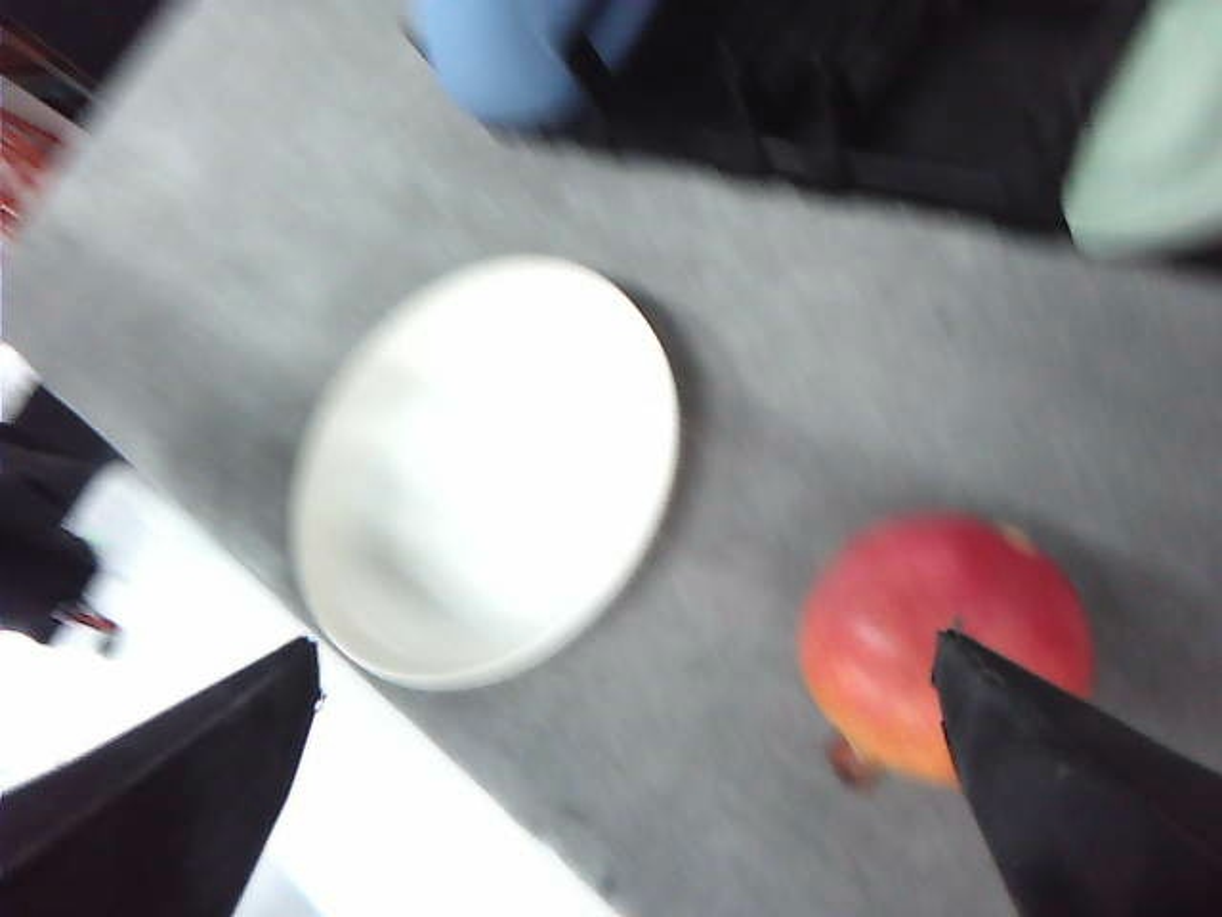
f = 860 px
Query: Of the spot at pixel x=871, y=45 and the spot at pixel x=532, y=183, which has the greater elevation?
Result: The spot at pixel x=871, y=45.
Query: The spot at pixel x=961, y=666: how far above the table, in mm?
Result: 201 mm.
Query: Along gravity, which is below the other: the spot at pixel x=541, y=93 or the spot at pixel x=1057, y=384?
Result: The spot at pixel x=1057, y=384.
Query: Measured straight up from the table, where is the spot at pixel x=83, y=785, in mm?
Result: 263 mm.
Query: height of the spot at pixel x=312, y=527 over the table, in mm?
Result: 20 mm.
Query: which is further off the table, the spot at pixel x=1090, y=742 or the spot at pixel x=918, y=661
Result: The spot at pixel x=1090, y=742.
